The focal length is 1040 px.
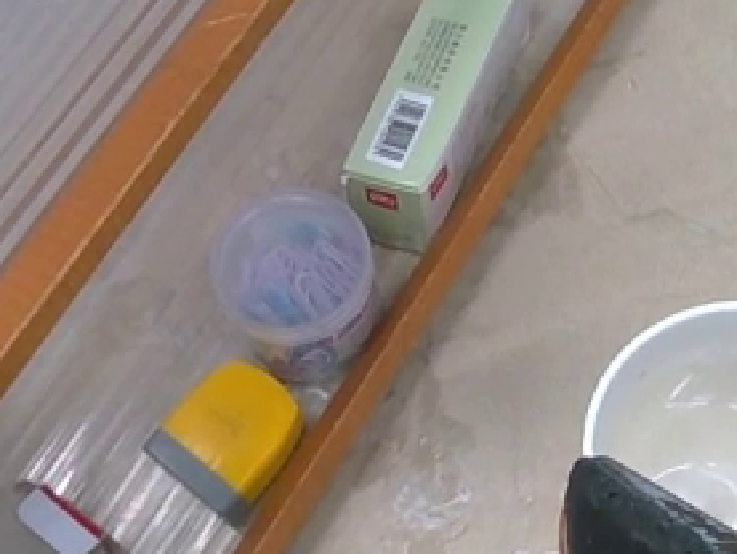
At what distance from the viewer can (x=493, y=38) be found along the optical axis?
405 mm

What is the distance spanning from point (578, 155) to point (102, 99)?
21.6 centimetres

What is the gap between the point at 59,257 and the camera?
267mm

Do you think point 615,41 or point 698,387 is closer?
point 698,387

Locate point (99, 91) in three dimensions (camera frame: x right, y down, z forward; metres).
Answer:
(-0.079, -0.054, 0.302)

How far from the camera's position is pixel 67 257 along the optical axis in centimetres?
26.6

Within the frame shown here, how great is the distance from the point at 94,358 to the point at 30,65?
15.8 cm

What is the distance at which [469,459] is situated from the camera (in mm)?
388

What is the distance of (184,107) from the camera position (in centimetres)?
28.2

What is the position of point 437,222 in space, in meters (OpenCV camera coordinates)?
(0.027, -0.021, 0.414)

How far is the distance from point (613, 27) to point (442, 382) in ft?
0.596

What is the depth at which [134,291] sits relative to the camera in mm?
447

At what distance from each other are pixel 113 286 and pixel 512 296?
0.566ft

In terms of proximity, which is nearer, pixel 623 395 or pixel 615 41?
pixel 623 395

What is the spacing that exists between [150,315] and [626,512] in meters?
0.339

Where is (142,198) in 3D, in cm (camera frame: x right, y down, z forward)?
(-6.1, -2.1, 27.8)

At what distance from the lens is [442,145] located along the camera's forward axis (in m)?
0.388

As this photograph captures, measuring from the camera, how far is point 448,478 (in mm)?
386

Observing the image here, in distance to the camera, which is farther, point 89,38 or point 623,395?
point 89,38

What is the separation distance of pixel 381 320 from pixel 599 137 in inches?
4.97

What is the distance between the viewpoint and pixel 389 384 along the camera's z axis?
0.408 metres

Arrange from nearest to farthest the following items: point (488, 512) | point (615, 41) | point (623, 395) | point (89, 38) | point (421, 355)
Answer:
1. point (623, 395)
2. point (89, 38)
3. point (488, 512)
4. point (421, 355)
5. point (615, 41)

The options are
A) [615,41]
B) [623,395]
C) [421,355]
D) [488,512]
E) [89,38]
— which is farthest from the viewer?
[615,41]
